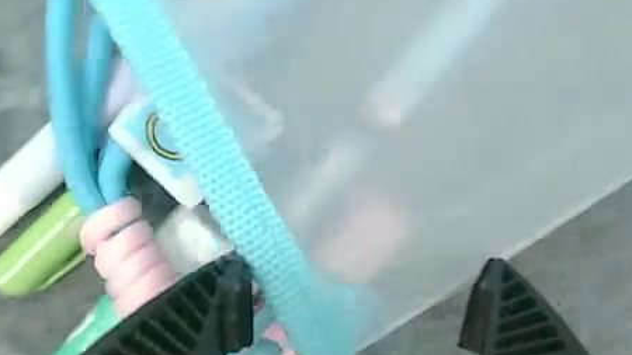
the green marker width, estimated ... 14 mm.
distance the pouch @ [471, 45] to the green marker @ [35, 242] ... 115 mm.
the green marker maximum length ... 26 mm.
